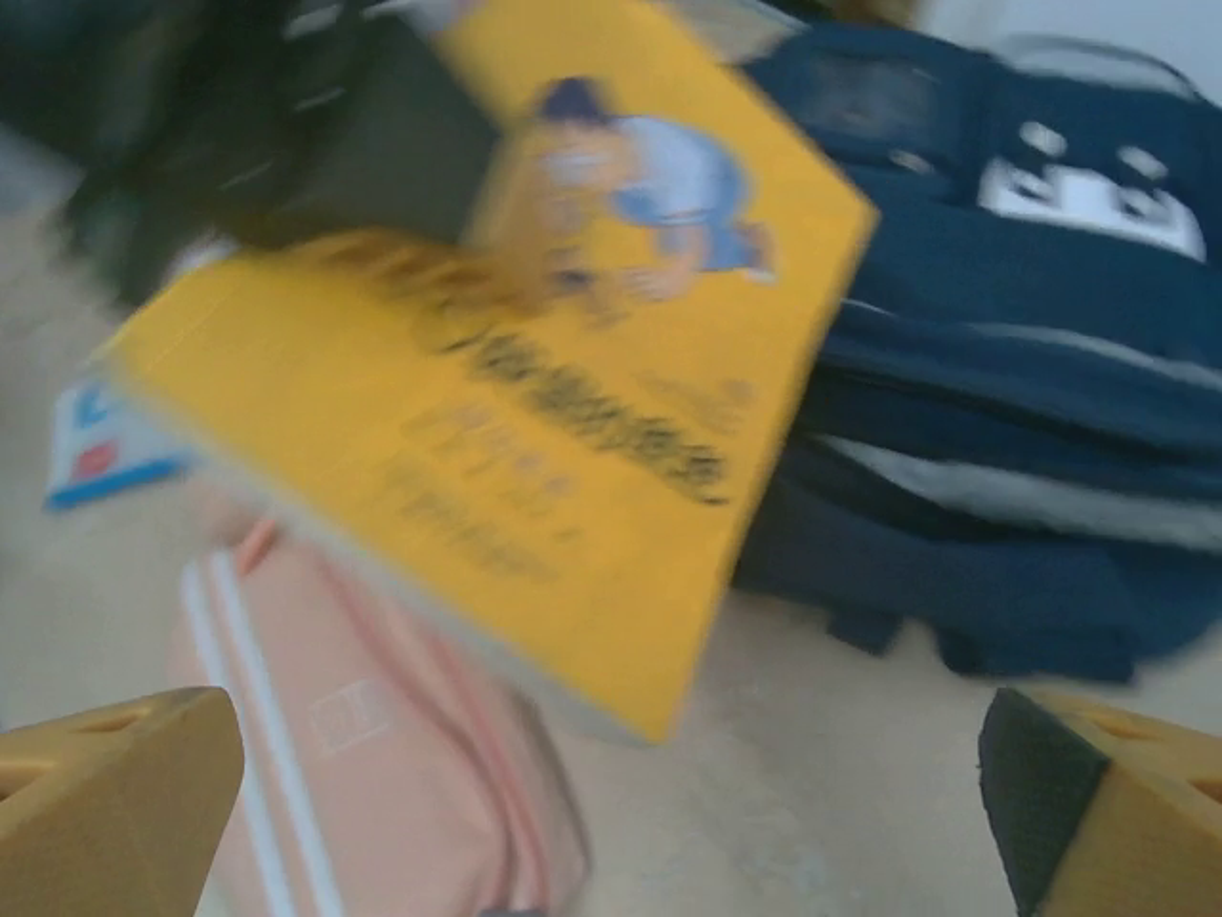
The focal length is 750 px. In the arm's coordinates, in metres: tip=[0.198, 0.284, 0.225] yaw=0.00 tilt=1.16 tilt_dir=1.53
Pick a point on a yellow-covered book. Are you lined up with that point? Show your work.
Yellow-covered book: at (537, 415)
Going straight down, the gripper lands: below the image
Gap right in the image ≈ -0.015 m
Gap up in the image ≈ 0.089 m
Image right, in the arm's axes = (cos(yaw), sin(yaw)) = (cos(0.00), sin(0.00)) = (1.000, 0.000)
Image up, in the arm's axes = (-sin(yaw), cos(yaw)) = (0.000, 1.000)
Move = gap right × image right + gap up × image up = -0.015 × (1.000, 0.000) + 0.089 × (0.000, 1.000) = (-0.015, 0.089) m
Target = tip + move = (0.198, 0.284) + (-0.015, 0.089) = (0.183, 0.373) m
Distance to move = √((-0.015)² + 0.089²) = 0.090 m
Lined up (within 0.02 m)? 0.090 ≥ 0.02, so no
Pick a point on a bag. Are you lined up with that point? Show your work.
Bag: at (405, 791)
Going straight down, the gripper lands: below the image
Gap right in the image ≈ -0.060 m
Gap up in the image ≈ 0.043 m
Image right, in the arm's axes = (cos(yaw), sin(yaw)) = (cos(0.00), sin(0.00)) = (1.000, 0.000)
Image up, in the arm's axes = (-sin(yaw), cos(yaw)) = (0.000, 1.000)
Move = gap right × image right + gap up × image up = -0.060 × (1.000, 0.000) + 0.043 × (0.000, 1.000) = (-0.060, 0.043) m
Target = tip + move = (0.198, 0.284) + (-0.060, 0.043) = (0.138, 0.327) m
Distance to move = √((-0.060)² + 0.043²) = 0.074 m
Lined up (within 0.02 m)? 0.074 ≥ 0.02, so no
